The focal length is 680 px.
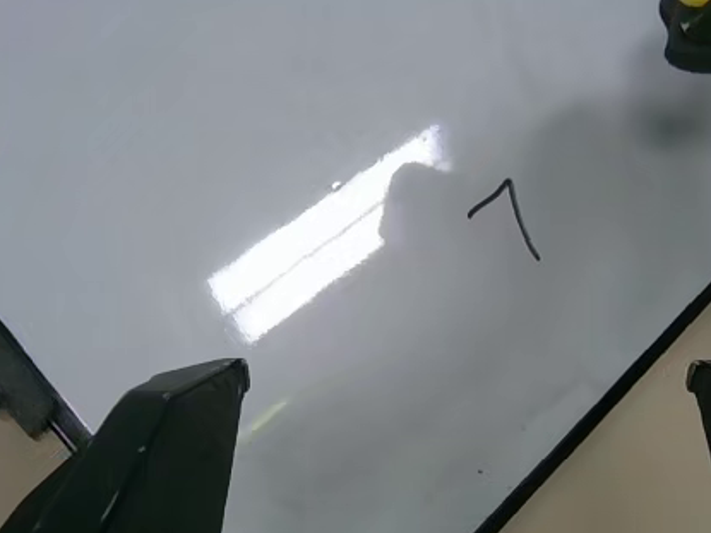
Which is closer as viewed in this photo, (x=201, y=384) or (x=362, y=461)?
(x=201, y=384)

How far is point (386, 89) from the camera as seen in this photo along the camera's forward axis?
8.30 inches

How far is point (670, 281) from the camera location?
0.719 feet

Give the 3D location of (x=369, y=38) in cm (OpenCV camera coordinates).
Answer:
(0.5, -7.0, 21.6)

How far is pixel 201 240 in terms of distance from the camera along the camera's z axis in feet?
0.592

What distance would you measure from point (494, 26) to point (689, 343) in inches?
4.85

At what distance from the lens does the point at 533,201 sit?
21.1cm

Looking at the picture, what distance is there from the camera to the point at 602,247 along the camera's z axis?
21.4cm

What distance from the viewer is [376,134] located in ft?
0.673

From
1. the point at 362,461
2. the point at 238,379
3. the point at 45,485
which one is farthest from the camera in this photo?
the point at 362,461

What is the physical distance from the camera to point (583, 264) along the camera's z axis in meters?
0.210

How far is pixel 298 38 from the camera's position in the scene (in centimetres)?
20.8

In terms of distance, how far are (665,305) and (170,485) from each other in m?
0.190

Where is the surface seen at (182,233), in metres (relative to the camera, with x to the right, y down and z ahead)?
(-0.044, -0.008, 0.179)

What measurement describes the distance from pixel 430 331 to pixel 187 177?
0.077m

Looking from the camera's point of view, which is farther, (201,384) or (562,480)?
(562,480)

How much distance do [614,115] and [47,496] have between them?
8.57 inches

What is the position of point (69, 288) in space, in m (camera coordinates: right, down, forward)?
(-0.067, 0.006, 0.165)

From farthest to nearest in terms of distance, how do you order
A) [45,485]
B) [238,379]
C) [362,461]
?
1. [362,461]
2. [238,379]
3. [45,485]

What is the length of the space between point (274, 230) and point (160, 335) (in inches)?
1.63

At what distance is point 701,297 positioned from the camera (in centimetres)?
21.4

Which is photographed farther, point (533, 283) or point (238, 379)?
point (533, 283)

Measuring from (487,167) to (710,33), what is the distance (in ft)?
0.235
